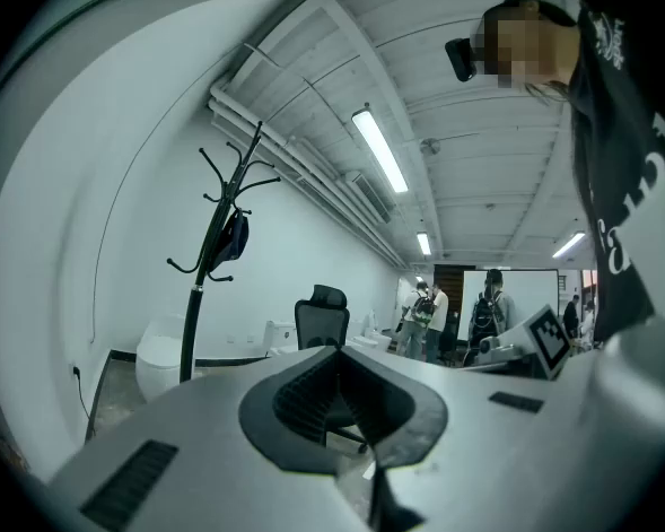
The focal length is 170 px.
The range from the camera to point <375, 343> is 2.95 meters.
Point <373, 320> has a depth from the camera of 4.07 meters.
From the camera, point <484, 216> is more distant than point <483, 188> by 0.52 meters.
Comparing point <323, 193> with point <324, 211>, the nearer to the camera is point <323, 193>.
